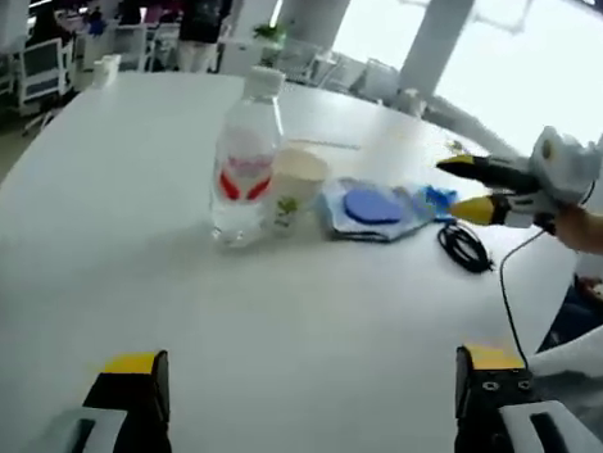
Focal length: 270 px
depth at pixel (146, 240) (mm): 252
which farther pixel (143, 54) vs pixel (429, 188): pixel (143, 54)
pixel (123, 76) observed depth (mm): 696
pixel (148, 172) depth from viewpoint (mm): 337
